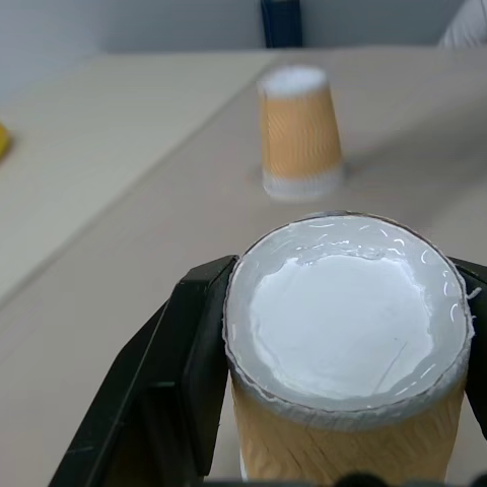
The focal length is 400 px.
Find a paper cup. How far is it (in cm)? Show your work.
Pixel: (348, 332)
Endpoints: (226, 347), (468, 350)
Size in pixels = sqrt((468 - 226)**2 + (350 - 347)**2) = 242 px
Real size ~ 4.4 cm
Distance from the camera = focal length * real size / size in pixels = 400 * 4.4 / 242 = 7.3 cm
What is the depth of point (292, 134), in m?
0.289
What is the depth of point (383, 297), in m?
0.082
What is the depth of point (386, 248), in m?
0.090
